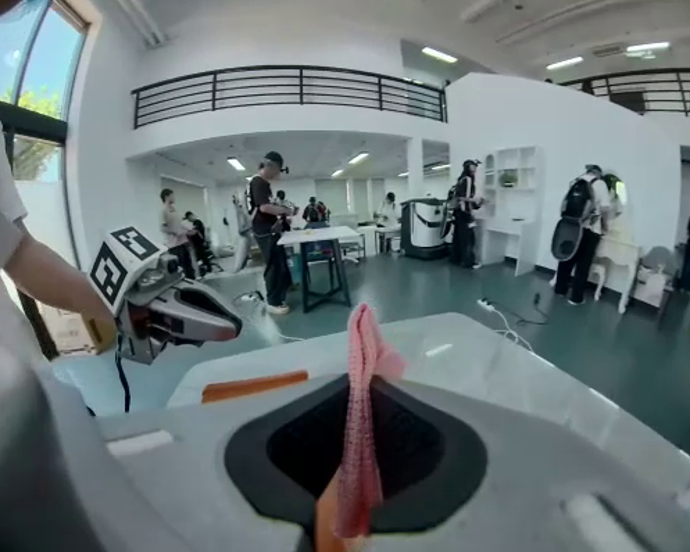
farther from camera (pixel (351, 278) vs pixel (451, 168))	pixel (451, 168)
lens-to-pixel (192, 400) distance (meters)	0.29
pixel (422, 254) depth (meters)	3.52
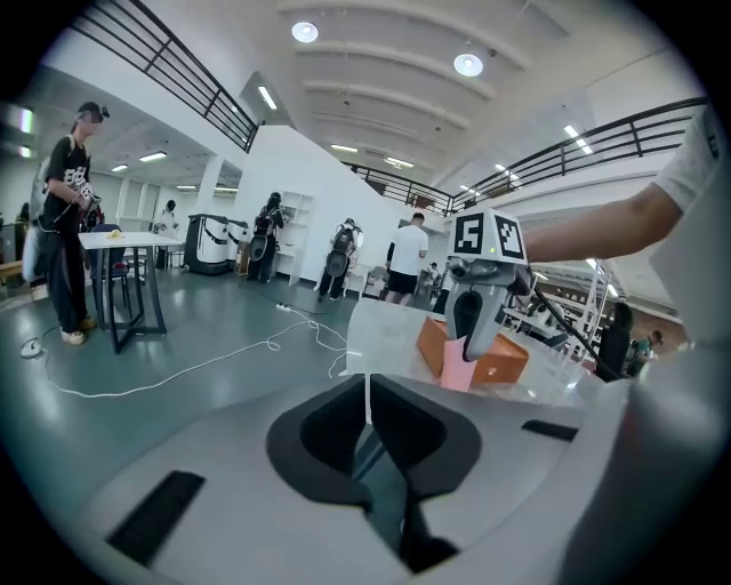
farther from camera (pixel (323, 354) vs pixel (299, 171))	pixel (299, 171)
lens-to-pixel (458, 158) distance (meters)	4.85
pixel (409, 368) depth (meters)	0.33
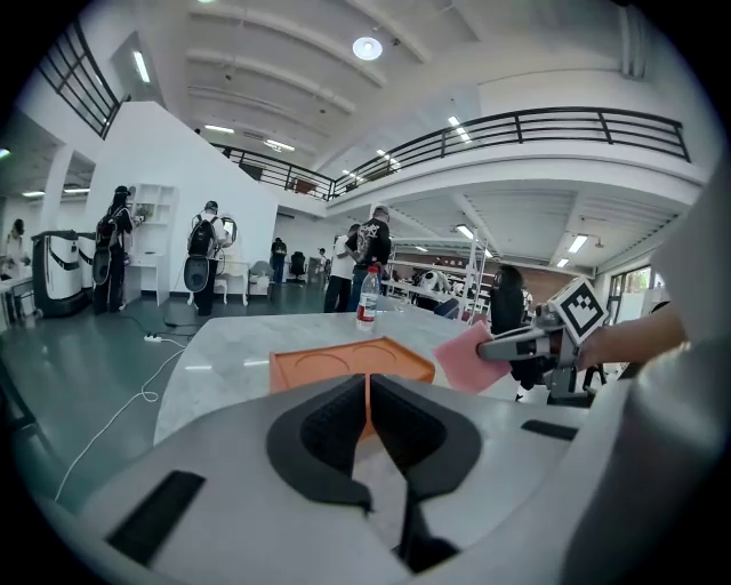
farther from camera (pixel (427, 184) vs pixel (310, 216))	pixel (310, 216)
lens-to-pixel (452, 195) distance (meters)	2.67
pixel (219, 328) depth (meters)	0.41
